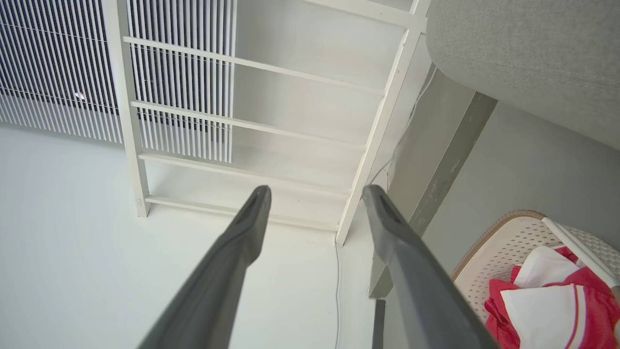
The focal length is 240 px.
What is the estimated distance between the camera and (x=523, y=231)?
0.40 m

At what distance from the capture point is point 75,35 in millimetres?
813

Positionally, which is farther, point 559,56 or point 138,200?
point 138,200

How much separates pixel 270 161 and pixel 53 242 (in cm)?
95.5

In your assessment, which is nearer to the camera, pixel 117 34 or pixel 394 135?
pixel 117 34

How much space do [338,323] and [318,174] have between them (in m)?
0.64

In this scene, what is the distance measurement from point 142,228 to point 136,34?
739mm

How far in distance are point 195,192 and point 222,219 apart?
167 mm

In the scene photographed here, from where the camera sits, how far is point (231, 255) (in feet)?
0.24

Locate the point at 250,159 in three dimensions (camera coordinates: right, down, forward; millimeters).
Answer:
(-277, -65, 1105)

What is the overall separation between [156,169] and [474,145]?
47.14 inches

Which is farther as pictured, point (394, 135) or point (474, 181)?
point (394, 135)

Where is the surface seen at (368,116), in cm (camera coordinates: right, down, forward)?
(25.1, -24.4, 102.7)

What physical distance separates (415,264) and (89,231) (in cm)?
131.8

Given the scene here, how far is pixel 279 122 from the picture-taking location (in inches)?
41.51

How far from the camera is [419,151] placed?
0.84m

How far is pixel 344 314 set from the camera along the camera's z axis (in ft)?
3.25

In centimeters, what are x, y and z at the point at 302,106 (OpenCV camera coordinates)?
(-3.6, -28.5, 102.1)

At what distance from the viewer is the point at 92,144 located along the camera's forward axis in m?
1.06

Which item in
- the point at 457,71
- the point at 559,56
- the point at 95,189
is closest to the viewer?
the point at 559,56

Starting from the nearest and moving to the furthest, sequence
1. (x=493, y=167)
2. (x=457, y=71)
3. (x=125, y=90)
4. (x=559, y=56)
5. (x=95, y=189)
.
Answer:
(x=559, y=56) < (x=457, y=71) < (x=493, y=167) < (x=125, y=90) < (x=95, y=189)

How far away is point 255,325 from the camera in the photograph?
0.93m

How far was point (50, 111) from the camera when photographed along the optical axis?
3.270ft
